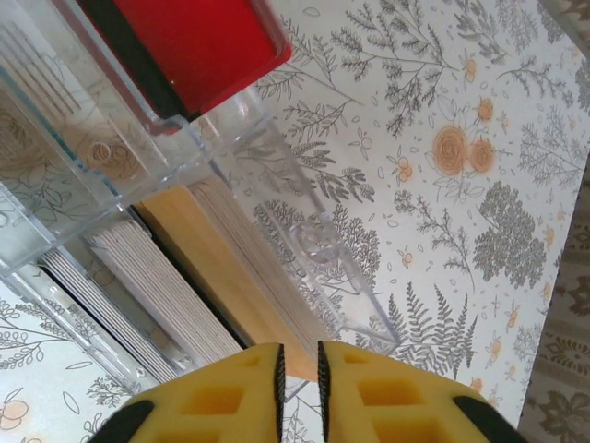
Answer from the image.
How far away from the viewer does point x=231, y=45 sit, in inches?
3.6 inches
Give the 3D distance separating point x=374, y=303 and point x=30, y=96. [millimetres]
234 millimetres
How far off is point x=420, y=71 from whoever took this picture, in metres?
0.265 metres
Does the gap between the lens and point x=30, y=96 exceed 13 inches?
No
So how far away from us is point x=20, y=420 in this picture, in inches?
6.5 inches
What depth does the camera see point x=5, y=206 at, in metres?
0.155 metres
